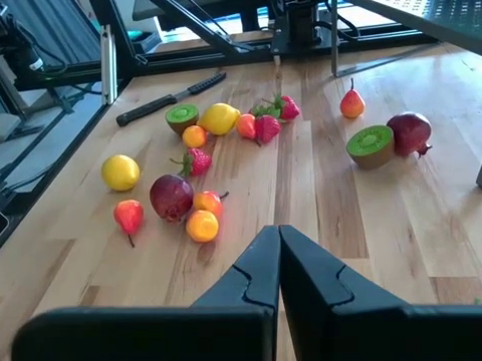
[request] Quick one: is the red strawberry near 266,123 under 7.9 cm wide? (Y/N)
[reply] Y
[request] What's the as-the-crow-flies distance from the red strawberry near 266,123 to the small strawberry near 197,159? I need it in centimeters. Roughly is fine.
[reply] around 10 cm
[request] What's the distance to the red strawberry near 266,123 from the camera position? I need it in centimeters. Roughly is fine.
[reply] around 43 cm
